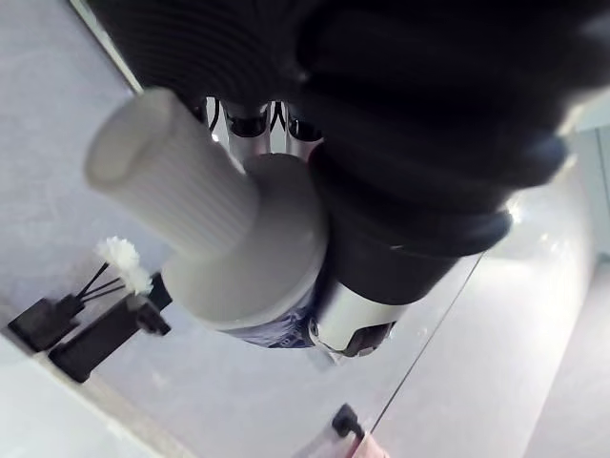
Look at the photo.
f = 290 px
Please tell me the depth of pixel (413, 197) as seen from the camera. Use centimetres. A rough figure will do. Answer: It's 6 centimetres away.
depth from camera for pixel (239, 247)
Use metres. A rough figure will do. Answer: Estimated at 0.07 metres.
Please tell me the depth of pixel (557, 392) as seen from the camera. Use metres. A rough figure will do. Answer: Estimated at 0.99 metres.
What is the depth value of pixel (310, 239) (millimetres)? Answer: The camera is 72 millimetres from pixel (310, 239).
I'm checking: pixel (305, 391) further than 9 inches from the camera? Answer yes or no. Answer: Yes.
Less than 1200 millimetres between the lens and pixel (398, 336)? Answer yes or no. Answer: Yes.
